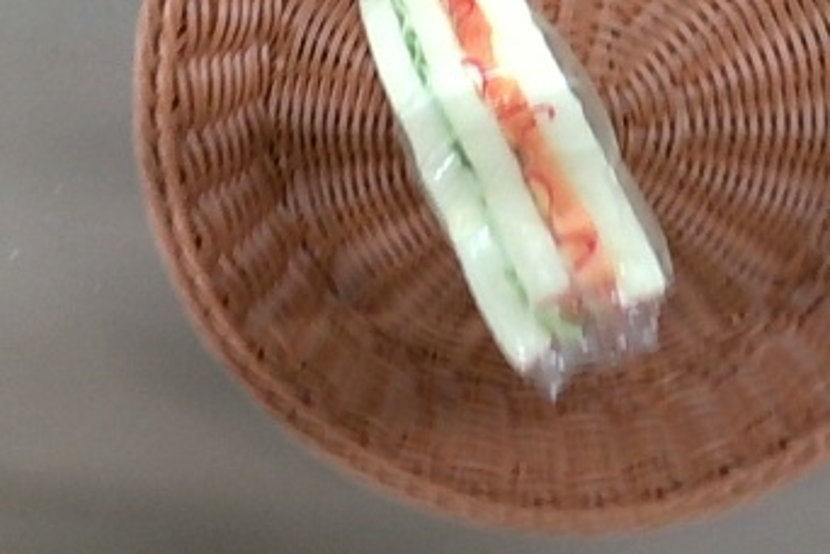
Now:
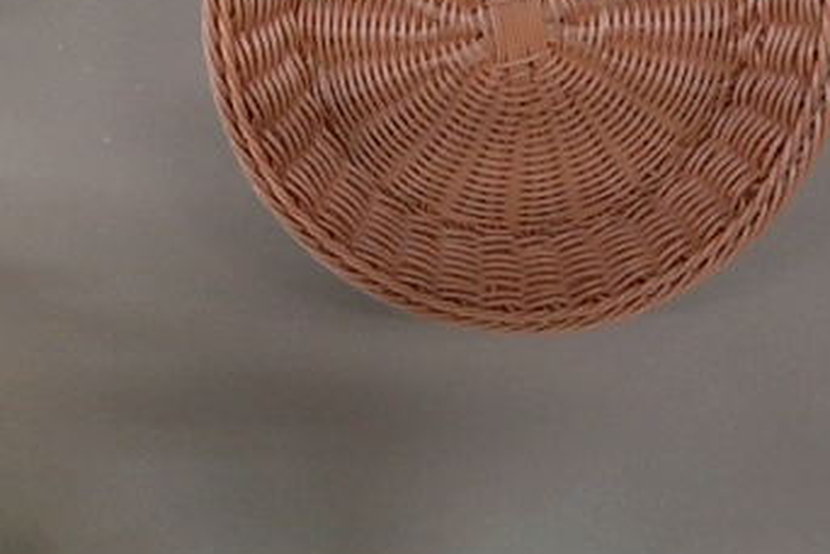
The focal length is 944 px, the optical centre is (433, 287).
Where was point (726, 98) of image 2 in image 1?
out of view
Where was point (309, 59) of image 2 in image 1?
[283, 162]
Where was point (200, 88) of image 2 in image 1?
[138, 193]
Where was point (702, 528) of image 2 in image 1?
out of view
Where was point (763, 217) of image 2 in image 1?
out of view
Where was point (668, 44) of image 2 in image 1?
[764, 154]
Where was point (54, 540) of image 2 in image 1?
out of view
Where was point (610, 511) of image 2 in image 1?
out of view
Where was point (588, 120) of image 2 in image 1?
hidden
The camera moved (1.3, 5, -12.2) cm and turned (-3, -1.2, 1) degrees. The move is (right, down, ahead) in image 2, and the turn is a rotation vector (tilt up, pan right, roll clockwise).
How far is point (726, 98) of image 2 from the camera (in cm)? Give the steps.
Match in image 1: out of view, so can't triangulate
Estimated depth: about 46.4 cm
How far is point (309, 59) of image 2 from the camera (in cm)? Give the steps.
Match in image 1: (283, 162)
Lens distortion: small
Without the rotation = (283, 162) rotated by (3, 1.2, -1) degrees = (299, 114)
Disparity in y = 114 - 59 = 55 px
Pixels from centre = 114 - 287 = -173 px
Depth = (focal length * move down - pixels from centre * move ahead) / disparity = (944 * 5 - (-173) * (-12.2)) / 55 = (4720 - 2110.6) / 55 = 2609.4 / 55 = 47.4 cm
